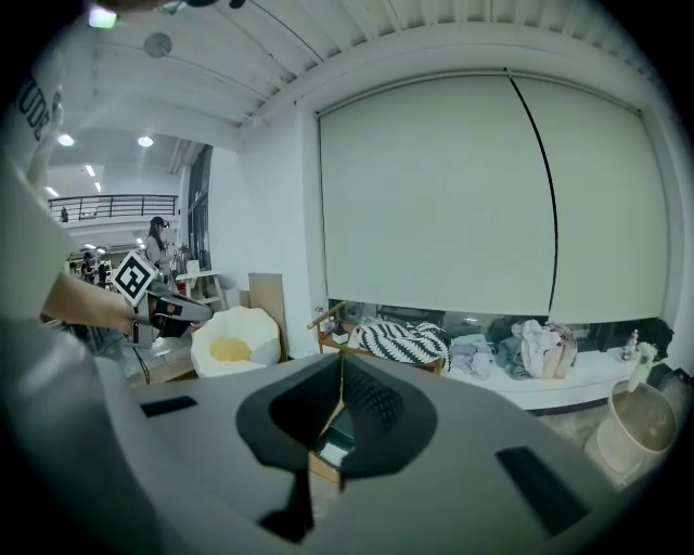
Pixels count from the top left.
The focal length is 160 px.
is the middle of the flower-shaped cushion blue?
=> No, its middle is yellow.
what is distance between the spot at pixel 392,169 and the spot at pixel 372,315
Answer in metres. Number only.
=> 1.55
Estimate depth: the spot at pixel 232,336. Answer in metres. Number only.
=> 1.48
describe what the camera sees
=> A fisheye view past dark gripper fingers shows a big window with pale blinds, piles of clothes or fabric on a low white ledge, a flower-shaped cushion and someone's arm holding a device with a square black-and-white marker on the left.
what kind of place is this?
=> It's a large indoor room with white walls, a high ceiling and a railing up in the background.
From the camera's point of view, is the spot at pixel 390,254 or the spot at pixel 313,226 farther away?
=> spot at pixel 313,226
Give me the range from the camera to the point located at 334,424. Answer in metres. Number only.
=> 0.52
